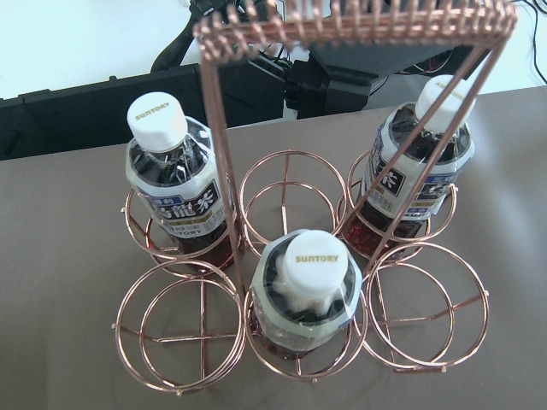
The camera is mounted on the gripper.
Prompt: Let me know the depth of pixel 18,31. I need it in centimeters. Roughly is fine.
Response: It's about 66 centimeters away.

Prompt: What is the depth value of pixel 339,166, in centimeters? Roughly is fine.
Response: Pixel 339,166 sits about 46 centimeters away.

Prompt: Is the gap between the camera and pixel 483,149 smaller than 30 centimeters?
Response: no

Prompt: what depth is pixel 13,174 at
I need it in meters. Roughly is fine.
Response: Somewhere near 0.44 meters.

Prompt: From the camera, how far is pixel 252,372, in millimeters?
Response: Depth: 373 millimeters.

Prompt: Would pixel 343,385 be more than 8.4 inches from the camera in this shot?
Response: yes

